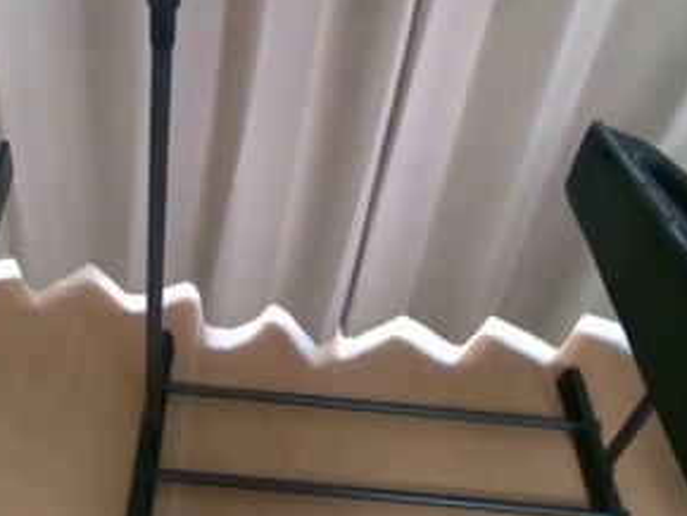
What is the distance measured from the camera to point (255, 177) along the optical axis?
4.060 feet

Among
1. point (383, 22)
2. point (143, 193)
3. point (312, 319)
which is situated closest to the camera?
point (383, 22)

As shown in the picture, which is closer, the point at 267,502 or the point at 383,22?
the point at 383,22

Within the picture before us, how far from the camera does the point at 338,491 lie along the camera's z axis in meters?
1.318

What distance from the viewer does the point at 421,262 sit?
1468mm

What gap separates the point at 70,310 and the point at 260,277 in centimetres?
39.3

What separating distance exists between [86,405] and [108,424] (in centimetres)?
5.6

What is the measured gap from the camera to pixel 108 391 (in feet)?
4.509

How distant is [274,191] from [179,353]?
0.386 m

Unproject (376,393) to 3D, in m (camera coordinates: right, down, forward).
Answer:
(0.056, 0.245, 1.470)

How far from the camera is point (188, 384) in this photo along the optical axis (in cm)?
140.2

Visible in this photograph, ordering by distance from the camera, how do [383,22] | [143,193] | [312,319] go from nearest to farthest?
[383,22] < [143,193] < [312,319]

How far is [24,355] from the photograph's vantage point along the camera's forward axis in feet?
4.577

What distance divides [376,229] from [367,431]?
366 millimetres

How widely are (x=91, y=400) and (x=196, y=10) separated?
720 millimetres

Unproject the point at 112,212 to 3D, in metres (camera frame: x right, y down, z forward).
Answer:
(-0.403, -0.078, 1.321)

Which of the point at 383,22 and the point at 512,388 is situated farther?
the point at 512,388

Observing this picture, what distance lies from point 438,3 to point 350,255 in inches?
19.03

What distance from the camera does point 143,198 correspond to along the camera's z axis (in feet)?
4.165

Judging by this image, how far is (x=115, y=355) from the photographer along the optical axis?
143.0cm

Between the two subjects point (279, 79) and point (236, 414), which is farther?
point (236, 414)

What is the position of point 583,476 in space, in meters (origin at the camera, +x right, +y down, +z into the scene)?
(0.402, 0.370, 1.429)

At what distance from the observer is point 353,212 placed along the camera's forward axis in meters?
1.275
